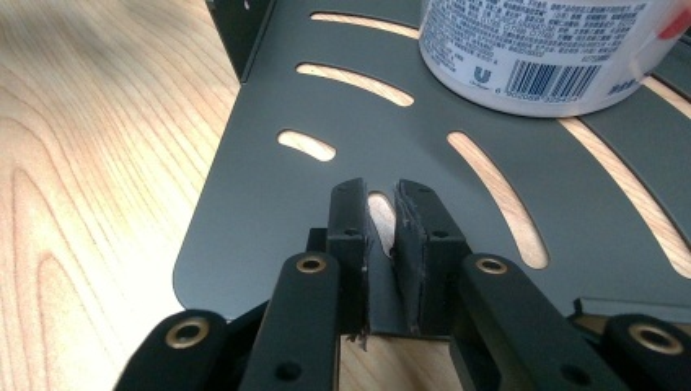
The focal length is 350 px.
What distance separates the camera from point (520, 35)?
0.347 feet

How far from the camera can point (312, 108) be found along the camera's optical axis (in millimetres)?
144

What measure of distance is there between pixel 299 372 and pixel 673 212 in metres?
0.12

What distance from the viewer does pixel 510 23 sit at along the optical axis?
0.344 ft

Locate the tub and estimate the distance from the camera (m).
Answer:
(546, 49), 0.106 m

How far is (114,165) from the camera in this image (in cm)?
14.0

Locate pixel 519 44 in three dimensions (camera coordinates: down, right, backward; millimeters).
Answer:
(-47, 54, -108)

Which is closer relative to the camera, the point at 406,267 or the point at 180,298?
the point at 406,267

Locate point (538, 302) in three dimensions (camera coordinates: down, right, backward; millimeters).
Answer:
(17, 31, -56)

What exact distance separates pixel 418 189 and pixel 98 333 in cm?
10.3

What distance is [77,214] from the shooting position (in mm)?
129

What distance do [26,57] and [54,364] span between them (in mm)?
167

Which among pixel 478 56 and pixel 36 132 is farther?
pixel 36 132

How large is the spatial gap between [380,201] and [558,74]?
0.07m

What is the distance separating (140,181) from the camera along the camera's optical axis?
134 millimetres

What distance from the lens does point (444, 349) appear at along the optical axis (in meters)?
0.09

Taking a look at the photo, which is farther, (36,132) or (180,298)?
(36,132)

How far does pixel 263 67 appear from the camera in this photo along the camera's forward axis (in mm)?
160
